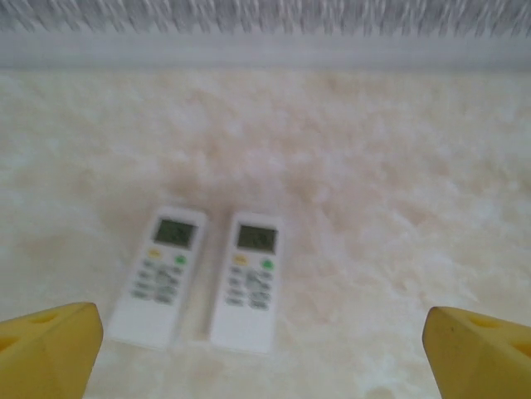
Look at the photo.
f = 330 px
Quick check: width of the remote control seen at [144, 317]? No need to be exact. 2 inches.
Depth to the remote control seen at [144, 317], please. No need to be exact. 11 inches.
